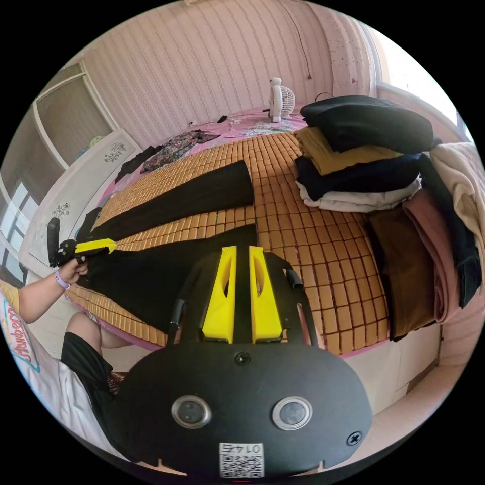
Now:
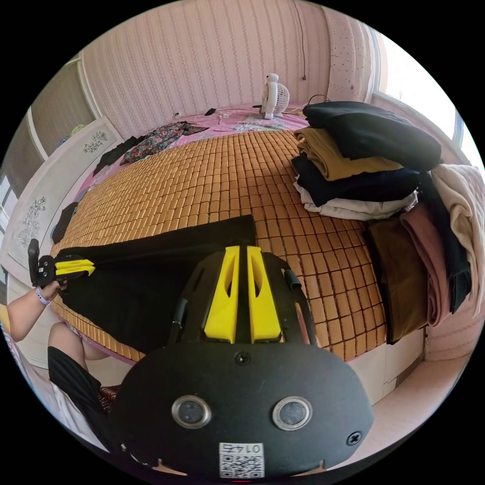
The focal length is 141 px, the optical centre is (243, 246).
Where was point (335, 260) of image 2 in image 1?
[334, 251]
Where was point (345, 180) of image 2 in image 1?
[339, 172]
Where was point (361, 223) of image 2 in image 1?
[363, 215]
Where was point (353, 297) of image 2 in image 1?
[353, 287]
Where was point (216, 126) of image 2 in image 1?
[228, 133]
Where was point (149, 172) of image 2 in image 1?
[167, 179]
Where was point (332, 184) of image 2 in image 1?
[326, 178]
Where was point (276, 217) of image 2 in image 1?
[276, 213]
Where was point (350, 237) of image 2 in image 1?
[351, 229]
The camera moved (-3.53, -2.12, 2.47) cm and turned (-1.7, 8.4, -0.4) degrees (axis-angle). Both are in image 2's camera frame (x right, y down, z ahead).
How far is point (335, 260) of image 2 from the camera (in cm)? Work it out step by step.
Same point in image 1: (334, 251)
Lens distortion: too large to triangulate
Depth by eye ≈ 21.6 cm
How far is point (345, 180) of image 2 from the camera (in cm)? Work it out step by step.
Same point in image 1: (339, 172)
Lens distortion: too large to triangulate
Depth by eye ≈ 18.5 cm
